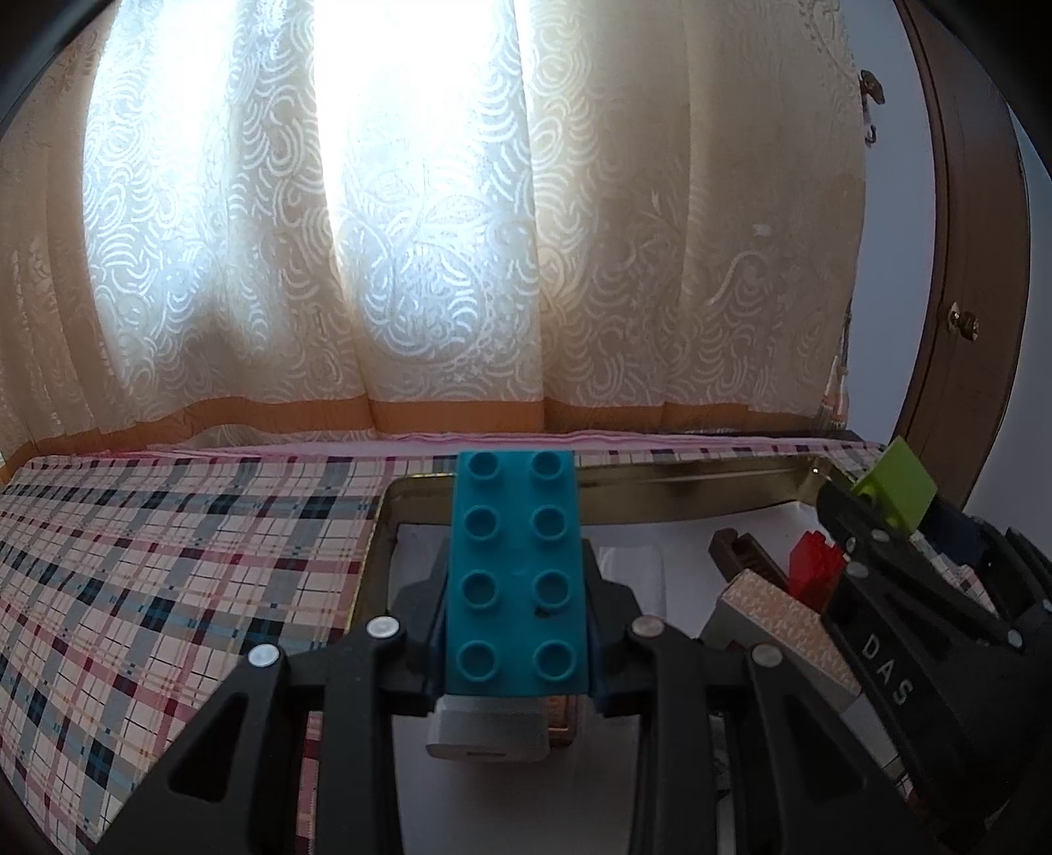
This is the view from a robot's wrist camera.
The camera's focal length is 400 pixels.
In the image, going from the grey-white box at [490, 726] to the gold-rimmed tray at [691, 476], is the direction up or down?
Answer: up
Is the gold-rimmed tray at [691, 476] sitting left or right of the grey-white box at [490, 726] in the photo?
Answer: right
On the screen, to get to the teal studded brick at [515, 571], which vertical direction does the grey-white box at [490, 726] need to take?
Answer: up
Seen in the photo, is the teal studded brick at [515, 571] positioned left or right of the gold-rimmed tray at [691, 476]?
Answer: left
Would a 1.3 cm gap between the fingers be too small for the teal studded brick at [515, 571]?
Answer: Yes.
